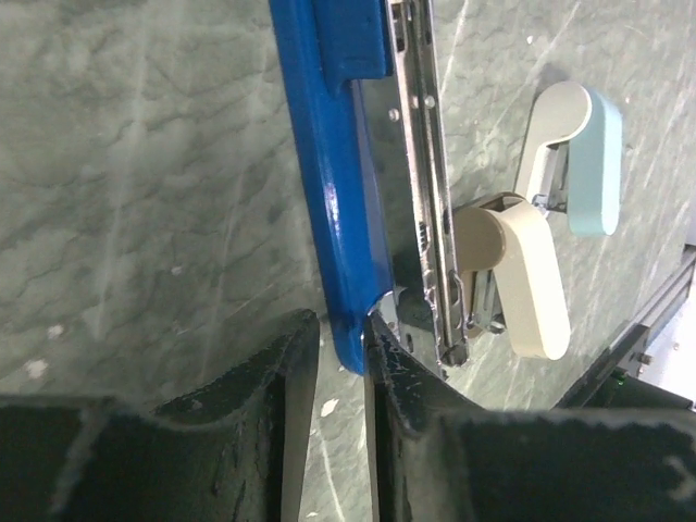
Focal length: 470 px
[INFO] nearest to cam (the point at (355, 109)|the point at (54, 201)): the point at (54, 201)
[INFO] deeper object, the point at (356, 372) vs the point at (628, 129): the point at (628, 129)
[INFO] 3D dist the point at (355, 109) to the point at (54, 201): 73 millimeters
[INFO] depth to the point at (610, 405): 376 millimeters
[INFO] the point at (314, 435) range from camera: 170 millimeters
